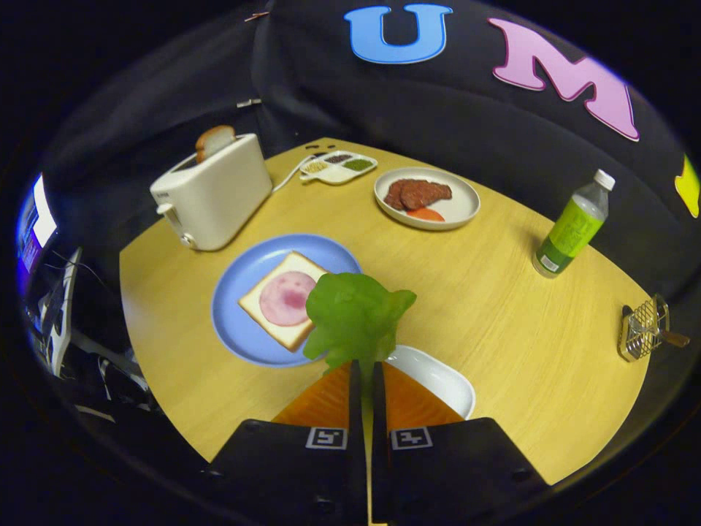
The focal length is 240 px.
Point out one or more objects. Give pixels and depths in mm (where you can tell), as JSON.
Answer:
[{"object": "leafy greens", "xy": [353, 315], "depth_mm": 164}, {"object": "white tray", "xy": [441, 380], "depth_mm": 210}, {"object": "white plate", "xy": [459, 212], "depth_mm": 394}, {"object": "small divided dish", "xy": [339, 168], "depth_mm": 510}, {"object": "wire rack", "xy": [643, 330]}, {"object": "blue plate", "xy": [247, 337], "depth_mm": 258}]

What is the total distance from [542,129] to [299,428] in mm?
604

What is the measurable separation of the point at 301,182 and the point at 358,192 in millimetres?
143

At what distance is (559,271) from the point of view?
0.884 ft

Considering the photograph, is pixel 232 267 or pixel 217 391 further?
pixel 232 267

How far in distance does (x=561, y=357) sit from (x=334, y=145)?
79.8cm

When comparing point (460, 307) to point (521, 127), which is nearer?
point (460, 307)

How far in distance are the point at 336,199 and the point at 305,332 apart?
0.303 m

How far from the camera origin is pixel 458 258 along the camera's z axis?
328 millimetres

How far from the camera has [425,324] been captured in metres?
0.265

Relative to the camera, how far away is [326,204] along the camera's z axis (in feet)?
1.448

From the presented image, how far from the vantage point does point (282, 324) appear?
251 mm

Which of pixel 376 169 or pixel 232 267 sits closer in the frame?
pixel 232 267

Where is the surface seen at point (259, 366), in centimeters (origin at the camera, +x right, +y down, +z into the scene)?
(-11.0, 13.7, 24.3)

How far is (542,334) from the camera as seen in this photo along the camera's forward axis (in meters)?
0.230

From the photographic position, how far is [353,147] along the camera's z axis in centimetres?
64.0

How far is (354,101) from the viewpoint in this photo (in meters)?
0.574

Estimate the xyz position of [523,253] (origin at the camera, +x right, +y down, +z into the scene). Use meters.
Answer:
(0.283, -0.021, 0.321)
